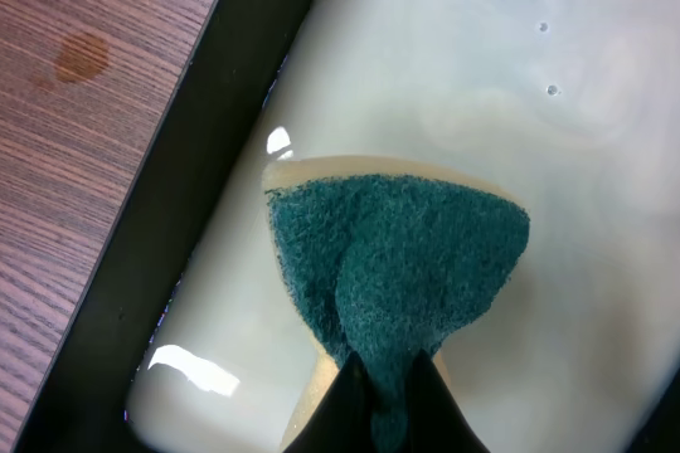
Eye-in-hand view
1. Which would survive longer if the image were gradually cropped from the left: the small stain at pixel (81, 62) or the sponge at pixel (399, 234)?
The sponge.
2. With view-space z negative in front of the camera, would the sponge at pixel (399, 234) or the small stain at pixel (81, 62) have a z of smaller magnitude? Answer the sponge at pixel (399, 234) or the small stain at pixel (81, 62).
The sponge.
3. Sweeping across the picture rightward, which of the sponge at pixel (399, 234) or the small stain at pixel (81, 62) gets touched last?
The sponge.
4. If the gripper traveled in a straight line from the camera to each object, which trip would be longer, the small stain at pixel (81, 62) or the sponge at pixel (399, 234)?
The small stain.
